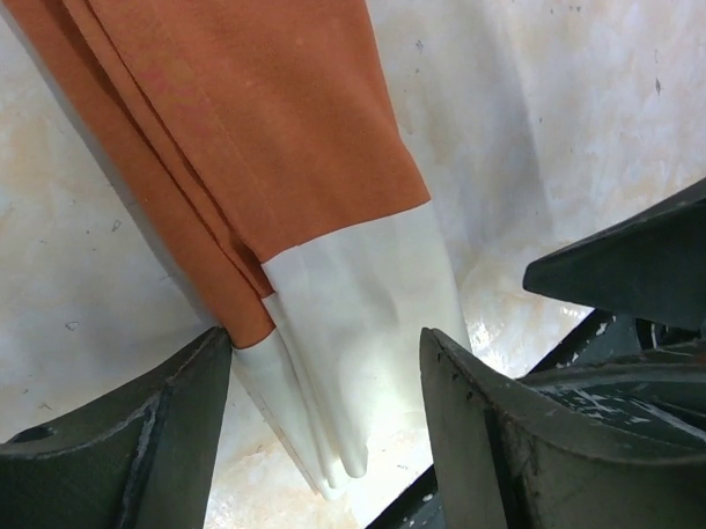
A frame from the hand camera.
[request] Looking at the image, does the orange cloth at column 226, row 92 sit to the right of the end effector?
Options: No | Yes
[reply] No
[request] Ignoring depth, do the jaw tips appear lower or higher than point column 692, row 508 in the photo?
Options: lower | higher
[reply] higher
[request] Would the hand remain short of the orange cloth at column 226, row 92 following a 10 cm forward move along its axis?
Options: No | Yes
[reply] No
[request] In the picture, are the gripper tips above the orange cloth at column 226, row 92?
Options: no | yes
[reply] no
